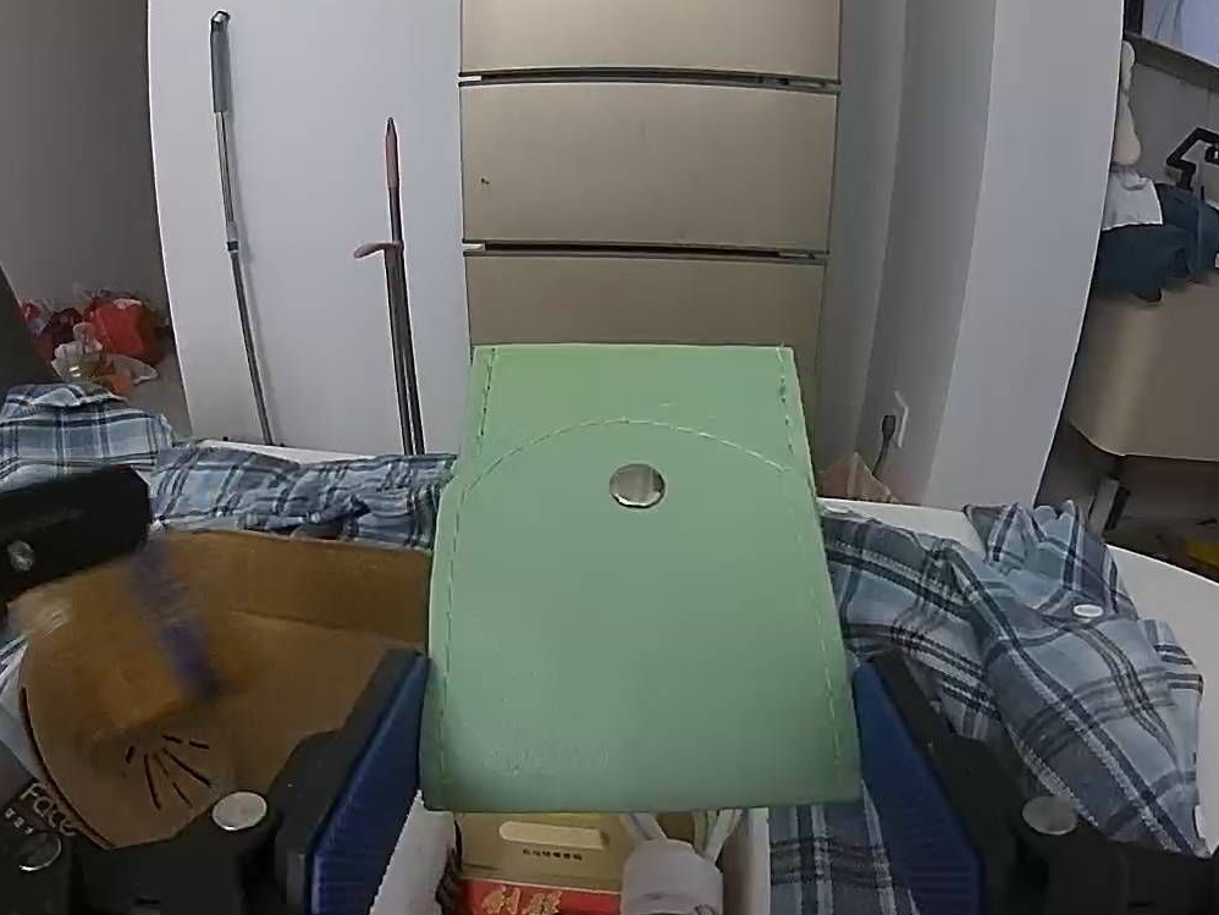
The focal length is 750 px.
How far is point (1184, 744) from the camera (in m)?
0.200
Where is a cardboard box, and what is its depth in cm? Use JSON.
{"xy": [296, 615], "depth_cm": 27.8}
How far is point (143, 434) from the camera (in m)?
0.402
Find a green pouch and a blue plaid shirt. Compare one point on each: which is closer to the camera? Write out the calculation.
Green pouch: pixel (635, 643), depth ≈ 11.8 cm
Blue plaid shirt: pixel (1082, 703), depth ≈ 19.7 cm
Compare the depths: 11.8 < 19.7
Answer: green pouch
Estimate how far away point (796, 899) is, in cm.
18.7
